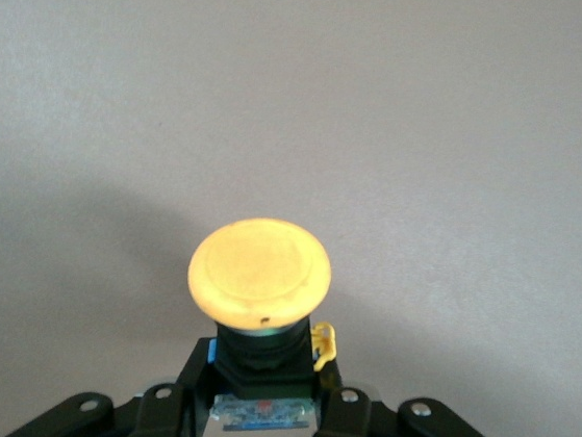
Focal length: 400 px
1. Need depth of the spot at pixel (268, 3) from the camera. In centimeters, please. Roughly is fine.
About 23 cm.
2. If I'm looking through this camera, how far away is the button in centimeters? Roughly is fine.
About 10 cm.
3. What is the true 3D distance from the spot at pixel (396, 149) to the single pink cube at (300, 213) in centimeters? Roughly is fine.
No single pink cube in view.
